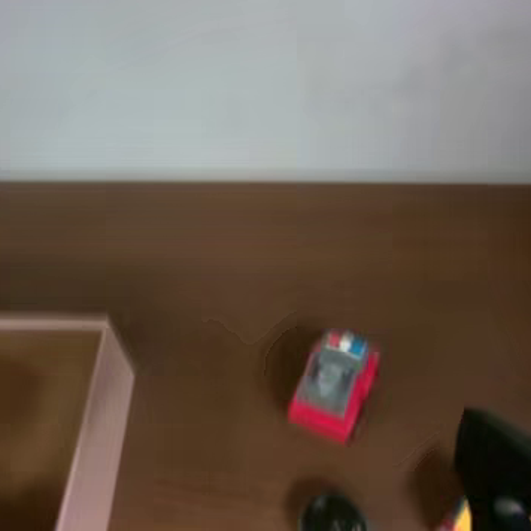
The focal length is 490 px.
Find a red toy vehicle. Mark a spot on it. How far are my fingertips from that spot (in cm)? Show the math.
Where the fingertips would meet: at (196, 438), depth ~ 9.5 cm
Red toy vehicle: at (336, 384), depth ~ 38.4 cm
Ahead = object depth - fingertip depth = 38.4 - 9.5 = 28.9 cm
Right of the fingertips ~ 11.1 cm
Down from the fingertips ~ 6.3 cm
Distance = sqrt(ahead**2 + right**2 + down**2) = sqrt(28.9**2 + 11.1**2 + 6.3**2) = 31.6 cm
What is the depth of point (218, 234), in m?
0.598
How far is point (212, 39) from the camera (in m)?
0.530
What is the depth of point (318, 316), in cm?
50.7
